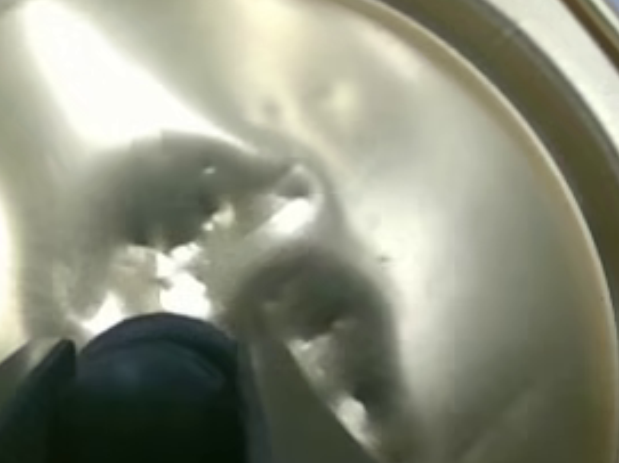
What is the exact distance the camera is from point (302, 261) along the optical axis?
144 millimetres

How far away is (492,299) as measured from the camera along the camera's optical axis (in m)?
0.145

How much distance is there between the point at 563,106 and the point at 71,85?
78mm

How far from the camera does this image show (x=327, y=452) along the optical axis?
0.292ft

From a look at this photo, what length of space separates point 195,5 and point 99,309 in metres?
0.052

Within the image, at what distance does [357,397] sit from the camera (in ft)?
0.476

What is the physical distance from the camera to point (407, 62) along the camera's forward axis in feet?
0.472

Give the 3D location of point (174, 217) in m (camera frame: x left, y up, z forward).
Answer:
(0.022, 0.002, 0.143)

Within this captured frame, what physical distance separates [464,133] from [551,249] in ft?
0.075

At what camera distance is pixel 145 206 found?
0.143m

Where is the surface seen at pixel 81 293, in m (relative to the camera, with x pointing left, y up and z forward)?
(0.037, -0.010, 0.144)

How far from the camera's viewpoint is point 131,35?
0.143 m

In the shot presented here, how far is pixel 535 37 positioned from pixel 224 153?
5.2cm

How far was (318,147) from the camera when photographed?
0.143 meters

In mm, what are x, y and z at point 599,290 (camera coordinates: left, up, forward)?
(-46, -9, 145)

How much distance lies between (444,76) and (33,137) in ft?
0.223

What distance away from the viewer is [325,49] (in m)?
0.144

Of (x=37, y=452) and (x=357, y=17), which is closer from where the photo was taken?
(x=37, y=452)

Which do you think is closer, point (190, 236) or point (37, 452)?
point (37, 452)

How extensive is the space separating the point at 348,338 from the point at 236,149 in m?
0.035
